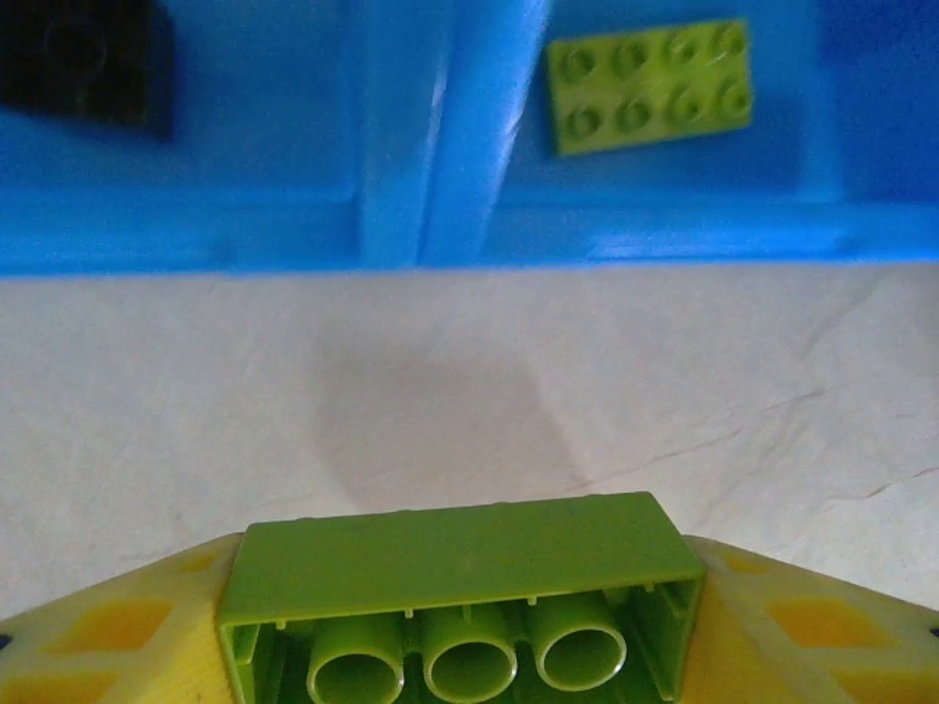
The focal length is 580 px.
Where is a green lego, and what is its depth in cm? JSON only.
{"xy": [649, 82], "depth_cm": 17.1}
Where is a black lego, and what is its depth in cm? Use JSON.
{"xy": [81, 60], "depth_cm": 13.3}
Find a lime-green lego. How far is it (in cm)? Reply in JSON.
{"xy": [462, 594], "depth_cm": 7.2}
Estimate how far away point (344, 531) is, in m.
0.083
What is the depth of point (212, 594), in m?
0.074
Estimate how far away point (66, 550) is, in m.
0.176
